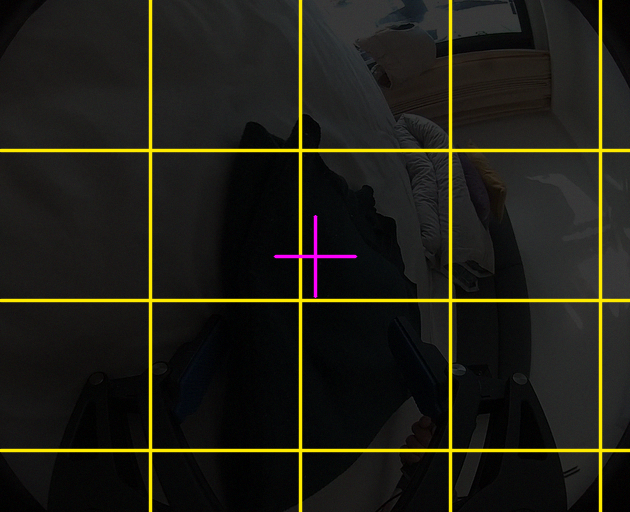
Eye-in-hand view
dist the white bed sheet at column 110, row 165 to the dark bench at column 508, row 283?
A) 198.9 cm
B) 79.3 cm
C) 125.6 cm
A
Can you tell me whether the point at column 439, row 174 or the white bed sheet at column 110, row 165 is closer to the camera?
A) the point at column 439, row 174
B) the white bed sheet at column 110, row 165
B
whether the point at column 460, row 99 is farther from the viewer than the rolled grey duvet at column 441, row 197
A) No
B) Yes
B
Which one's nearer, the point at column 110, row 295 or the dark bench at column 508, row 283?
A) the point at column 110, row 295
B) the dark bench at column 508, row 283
A
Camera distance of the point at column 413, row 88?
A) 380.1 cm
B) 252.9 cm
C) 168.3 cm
C
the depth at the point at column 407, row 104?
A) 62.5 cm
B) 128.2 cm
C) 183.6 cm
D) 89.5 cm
C
